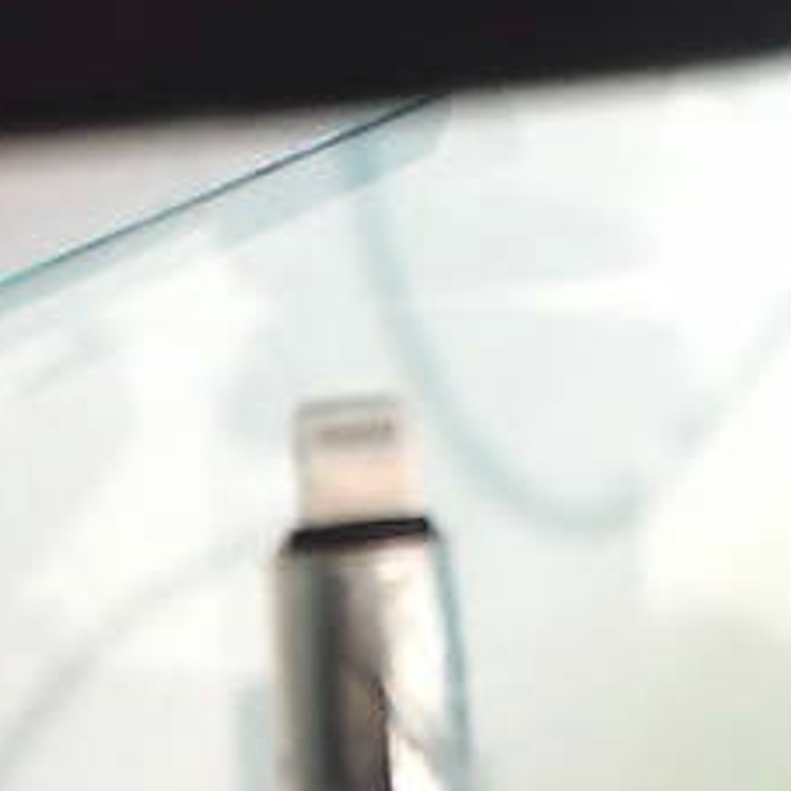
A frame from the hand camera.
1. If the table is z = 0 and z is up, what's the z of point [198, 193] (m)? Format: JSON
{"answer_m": 0.016}
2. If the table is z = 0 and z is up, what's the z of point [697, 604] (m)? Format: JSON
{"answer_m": 0.000}
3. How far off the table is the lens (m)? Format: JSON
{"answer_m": 0.253}
